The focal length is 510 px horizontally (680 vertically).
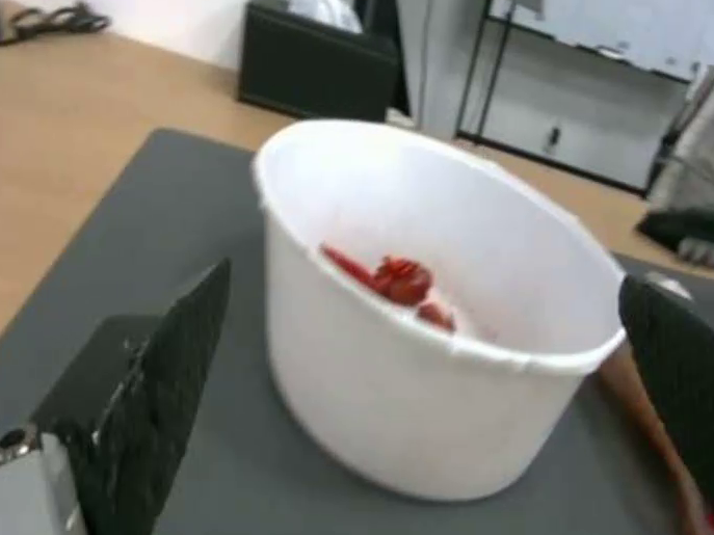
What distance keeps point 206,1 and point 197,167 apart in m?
0.33

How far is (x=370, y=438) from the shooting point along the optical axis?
246 millimetres

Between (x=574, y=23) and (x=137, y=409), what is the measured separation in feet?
9.90

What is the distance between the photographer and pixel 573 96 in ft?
9.68

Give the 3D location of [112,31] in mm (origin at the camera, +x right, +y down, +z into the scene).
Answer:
(-344, -251, 739)

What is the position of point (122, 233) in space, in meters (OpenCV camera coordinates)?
(-0.172, -0.019, 0.380)

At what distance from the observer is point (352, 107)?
0.67 metres

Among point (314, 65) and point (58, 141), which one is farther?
point (314, 65)

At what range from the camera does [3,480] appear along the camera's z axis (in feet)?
0.23

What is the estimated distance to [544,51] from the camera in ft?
9.35

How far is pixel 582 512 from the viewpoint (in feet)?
0.95

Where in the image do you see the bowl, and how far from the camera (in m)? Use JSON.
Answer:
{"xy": [406, 403], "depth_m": 0.227}

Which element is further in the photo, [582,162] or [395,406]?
[582,162]

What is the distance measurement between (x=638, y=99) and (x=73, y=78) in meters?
3.18

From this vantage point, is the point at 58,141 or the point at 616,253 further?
the point at 616,253

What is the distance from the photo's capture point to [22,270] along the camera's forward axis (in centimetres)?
32.7

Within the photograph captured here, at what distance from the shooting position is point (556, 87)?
9.604 feet

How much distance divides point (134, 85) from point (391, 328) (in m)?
0.52
